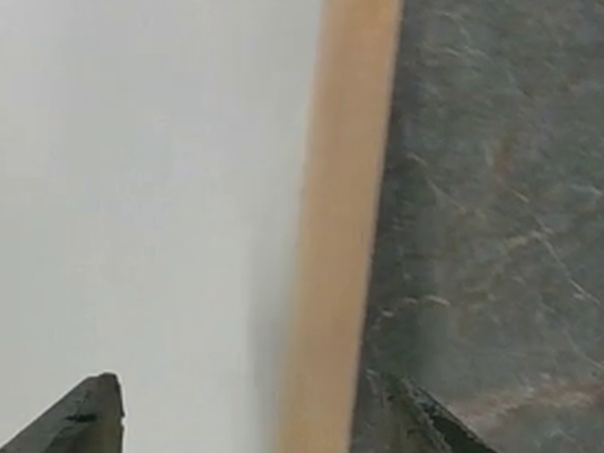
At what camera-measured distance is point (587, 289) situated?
218 millimetres

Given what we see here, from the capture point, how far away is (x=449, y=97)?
22.1 cm

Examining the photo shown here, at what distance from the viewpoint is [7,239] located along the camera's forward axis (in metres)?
0.212

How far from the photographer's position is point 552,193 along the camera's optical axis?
220 millimetres

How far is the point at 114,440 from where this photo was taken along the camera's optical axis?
5.40 inches

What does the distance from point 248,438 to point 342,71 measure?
8.3 cm

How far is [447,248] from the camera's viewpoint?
21.8 cm

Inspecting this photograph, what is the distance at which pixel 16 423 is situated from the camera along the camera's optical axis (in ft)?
0.682

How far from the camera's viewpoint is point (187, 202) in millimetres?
215

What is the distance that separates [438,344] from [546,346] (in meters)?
0.024

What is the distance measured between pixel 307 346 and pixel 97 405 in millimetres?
83

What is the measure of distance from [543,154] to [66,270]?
0.368 ft

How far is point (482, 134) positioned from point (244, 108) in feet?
0.180

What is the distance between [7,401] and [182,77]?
0.274 feet

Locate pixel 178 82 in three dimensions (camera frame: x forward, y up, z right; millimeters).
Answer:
(218, 33, -29)

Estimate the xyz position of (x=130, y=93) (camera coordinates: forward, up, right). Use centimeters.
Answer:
(21.7, 3.0, -4.0)

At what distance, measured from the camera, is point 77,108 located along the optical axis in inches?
8.50

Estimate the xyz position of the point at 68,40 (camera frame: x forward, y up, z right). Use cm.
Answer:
(21.7, 4.2, -5.4)
